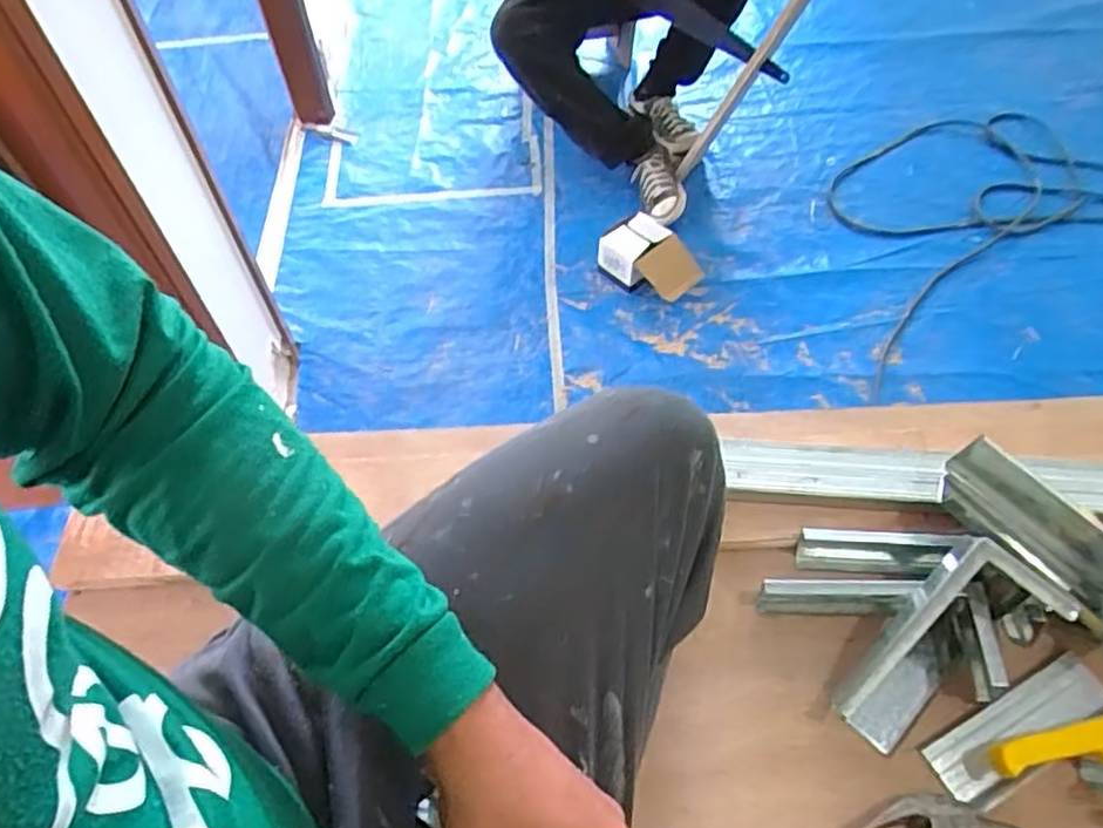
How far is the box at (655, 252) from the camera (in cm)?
168.7
